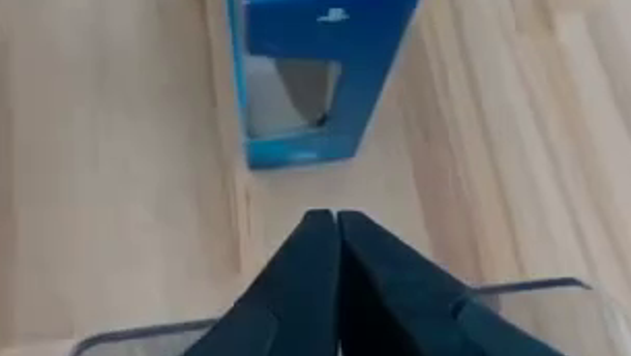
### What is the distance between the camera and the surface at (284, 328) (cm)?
6.8cm

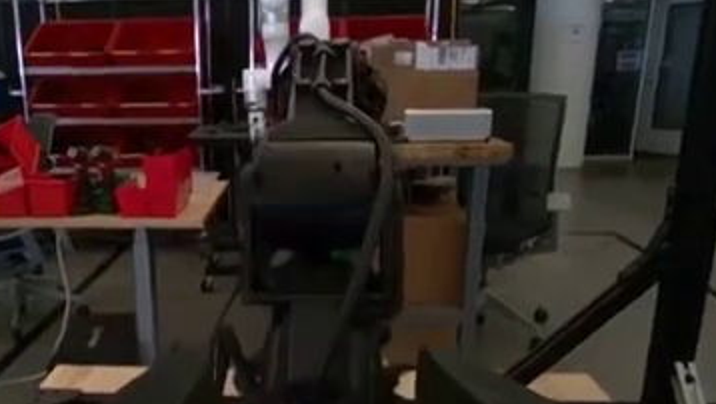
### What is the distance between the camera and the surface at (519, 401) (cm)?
8.4cm

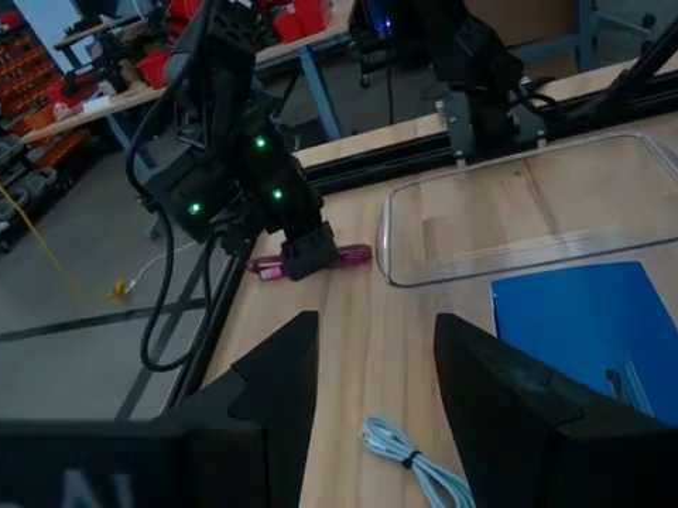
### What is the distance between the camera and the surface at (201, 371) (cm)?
50.9cm

